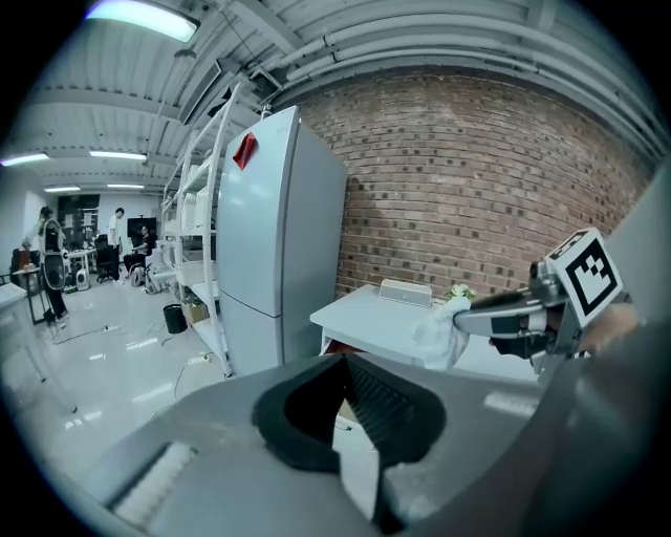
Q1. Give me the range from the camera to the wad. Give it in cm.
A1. 16.7 centimeters

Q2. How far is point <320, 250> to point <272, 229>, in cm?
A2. 32.2 centimeters

